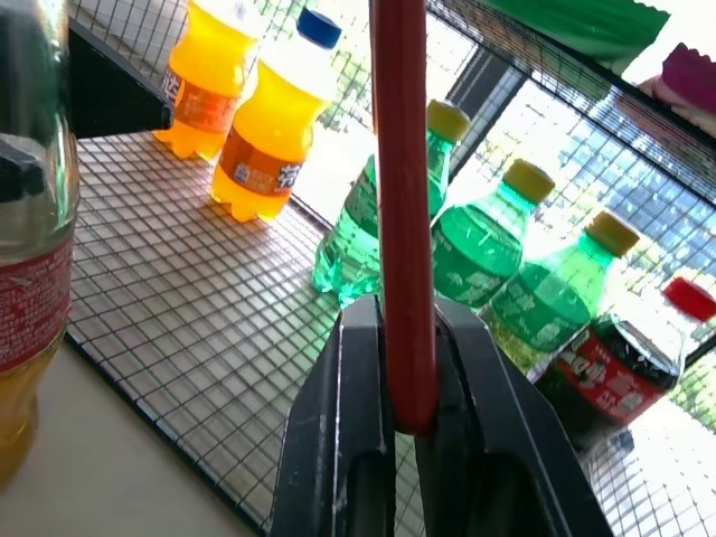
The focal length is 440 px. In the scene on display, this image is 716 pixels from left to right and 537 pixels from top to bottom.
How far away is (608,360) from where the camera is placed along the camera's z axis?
273 millimetres

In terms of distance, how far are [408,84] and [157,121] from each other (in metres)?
0.09

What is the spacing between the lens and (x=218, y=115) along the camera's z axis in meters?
0.37

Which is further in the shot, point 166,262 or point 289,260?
point 289,260

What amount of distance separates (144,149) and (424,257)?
363 millimetres

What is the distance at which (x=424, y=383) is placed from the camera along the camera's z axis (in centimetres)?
6.3

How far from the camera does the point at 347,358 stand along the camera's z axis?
69 mm

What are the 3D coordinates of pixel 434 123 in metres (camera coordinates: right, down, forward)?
(0.052, -0.093, 0.283)

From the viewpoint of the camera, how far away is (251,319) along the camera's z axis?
10.75 inches

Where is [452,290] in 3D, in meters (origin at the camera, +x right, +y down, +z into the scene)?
(0.064, 0.014, 0.285)

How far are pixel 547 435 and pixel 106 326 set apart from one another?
0.696 feet

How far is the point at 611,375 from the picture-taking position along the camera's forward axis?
27.1 centimetres

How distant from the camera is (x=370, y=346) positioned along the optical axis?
72 millimetres

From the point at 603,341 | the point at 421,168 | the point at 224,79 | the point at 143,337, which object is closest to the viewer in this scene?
the point at 421,168

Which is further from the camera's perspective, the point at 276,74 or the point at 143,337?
the point at 276,74

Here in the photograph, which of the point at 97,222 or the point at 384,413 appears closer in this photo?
the point at 384,413

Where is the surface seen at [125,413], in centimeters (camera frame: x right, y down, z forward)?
(-9.7, 6.2, 18.6)

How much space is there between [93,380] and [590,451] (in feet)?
0.98

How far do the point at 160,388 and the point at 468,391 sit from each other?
178 mm

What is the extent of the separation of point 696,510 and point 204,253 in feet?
1.29

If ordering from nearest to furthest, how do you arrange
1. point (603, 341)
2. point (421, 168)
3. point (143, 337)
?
1. point (421, 168)
2. point (143, 337)
3. point (603, 341)

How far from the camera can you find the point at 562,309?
0.948 feet

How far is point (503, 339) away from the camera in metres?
0.31
